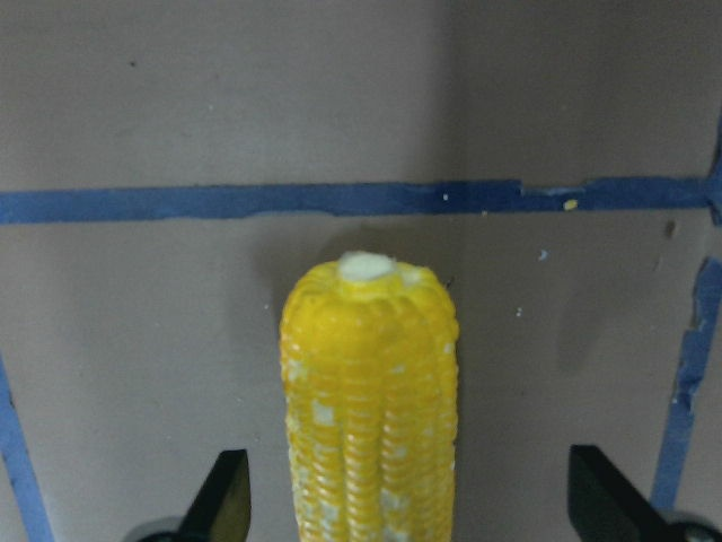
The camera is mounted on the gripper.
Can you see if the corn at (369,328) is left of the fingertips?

Yes.

